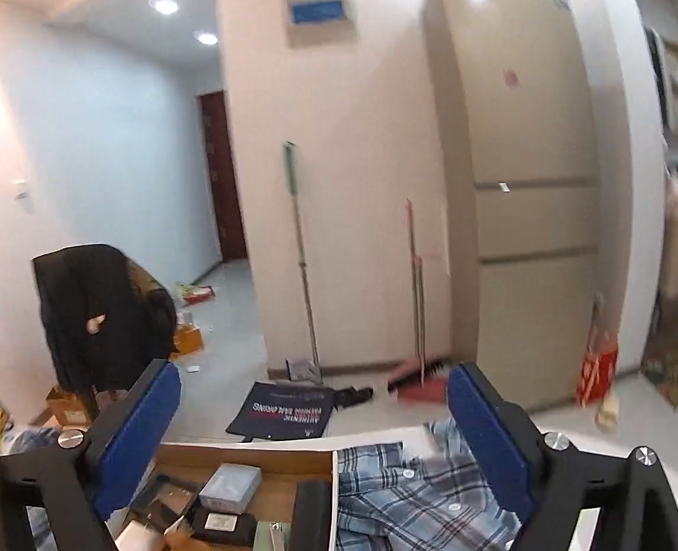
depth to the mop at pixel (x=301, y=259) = 1.66 meters
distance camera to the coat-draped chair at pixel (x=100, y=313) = 1.25 meters
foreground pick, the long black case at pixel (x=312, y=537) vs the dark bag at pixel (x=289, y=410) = the long black case
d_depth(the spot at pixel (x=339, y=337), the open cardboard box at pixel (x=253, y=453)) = 1.41 meters
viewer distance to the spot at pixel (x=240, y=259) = 4.45 meters
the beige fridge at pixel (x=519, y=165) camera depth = 1.05 meters
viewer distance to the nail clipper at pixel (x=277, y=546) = 0.27 meters
